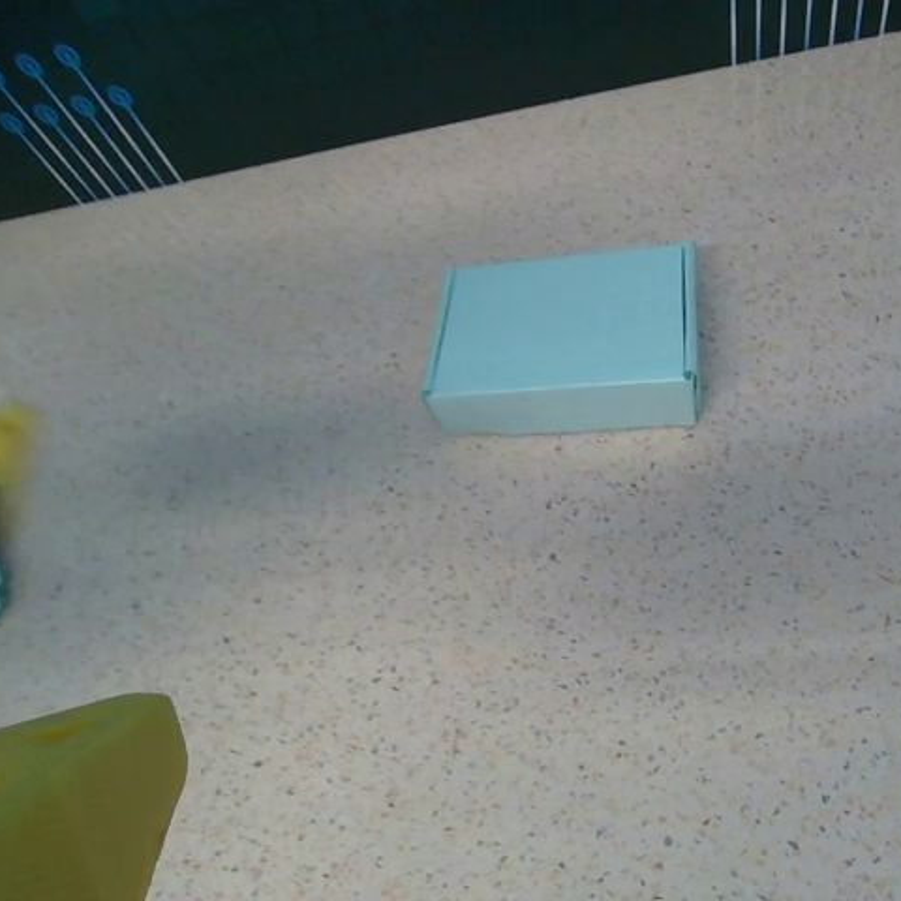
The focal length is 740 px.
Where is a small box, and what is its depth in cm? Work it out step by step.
Location: (562, 342)
Endpoints: (432, 348), (696, 334)
Apparent size = sqrt((696 - 432)**2 + (348 - 334)**2) = 264 px
True size ~ 15.2 cm
Depth = focal length * true size / apparent size = 740 * 15.2 / 264 = 42.6 cm
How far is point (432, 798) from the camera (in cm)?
33.9
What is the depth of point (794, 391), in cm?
41.0
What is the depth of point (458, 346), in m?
0.43
